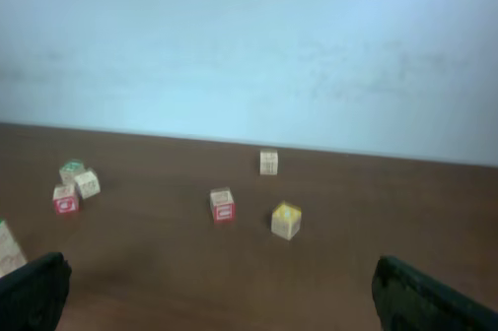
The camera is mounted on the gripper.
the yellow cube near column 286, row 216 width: 4 centimeters
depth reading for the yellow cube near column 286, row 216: 43 centimeters
